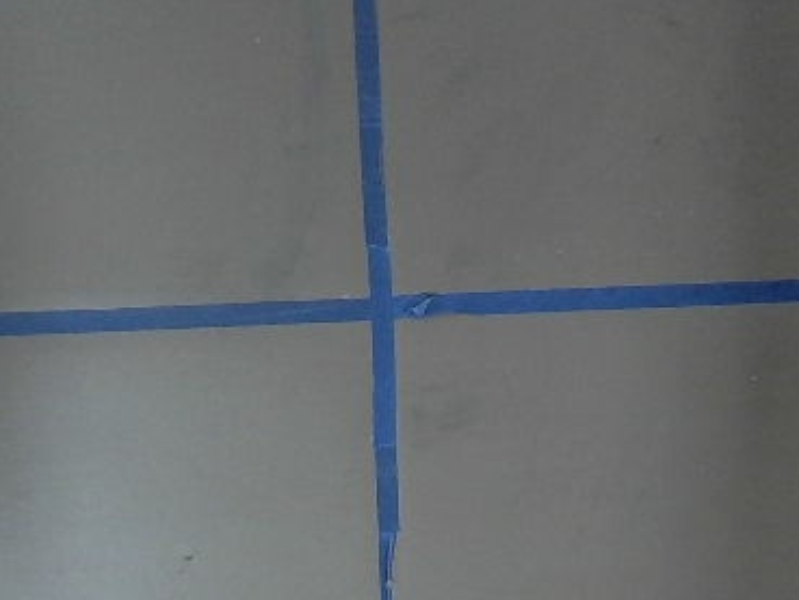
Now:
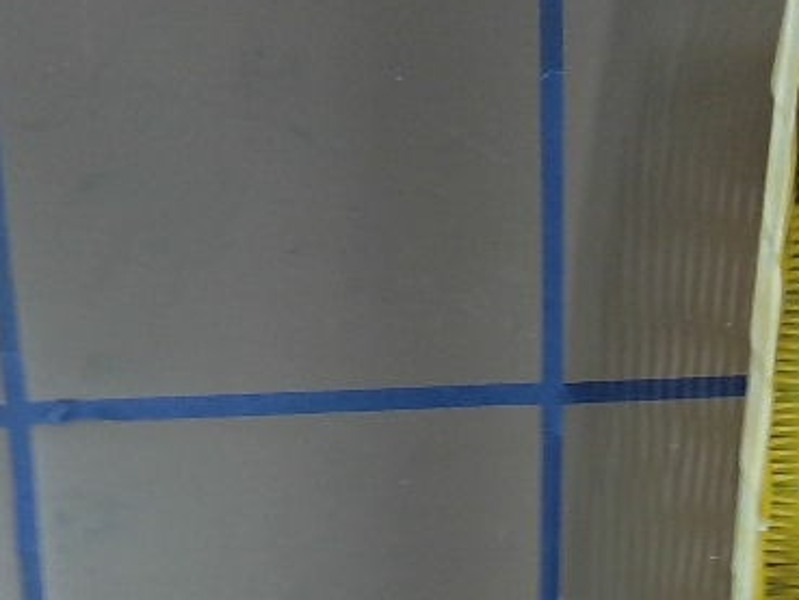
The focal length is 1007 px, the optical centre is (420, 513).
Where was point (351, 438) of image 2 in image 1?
[704, 333]
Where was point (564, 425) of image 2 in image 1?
out of view
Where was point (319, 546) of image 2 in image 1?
[666, 444]
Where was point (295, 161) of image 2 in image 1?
[664, 54]
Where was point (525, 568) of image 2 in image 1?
out of view
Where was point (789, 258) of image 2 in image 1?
out of view
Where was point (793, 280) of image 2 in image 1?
out of view
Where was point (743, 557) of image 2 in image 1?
out of view
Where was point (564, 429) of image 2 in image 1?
out of view
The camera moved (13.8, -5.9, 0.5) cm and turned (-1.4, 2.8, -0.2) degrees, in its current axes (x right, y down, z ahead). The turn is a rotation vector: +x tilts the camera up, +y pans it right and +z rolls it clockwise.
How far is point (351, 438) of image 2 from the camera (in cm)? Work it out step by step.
Same point in image 1: (704, 333)
Lens distortion: small
With the camera's turn undone = (704, 333) rotated by (1.4, -2.8, 0.2) degrees = (653, 311)
Parallax in x = 653 - 351 = 302 px
Pixels from centre = 653 - 420 = 233 px
Depth = (focal length * move right - pixels from centre * move ahead) / parallax = (1007 * 13.8 - 233 * 0.5) / 302 = (13896.6 - 116.5) / 302 = 13780.1 / 302 = 45.6 cm
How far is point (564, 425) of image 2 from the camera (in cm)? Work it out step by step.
Same point in image 1: out of view, so can't triangulate
Depth by eye ≈ 46.3 cm
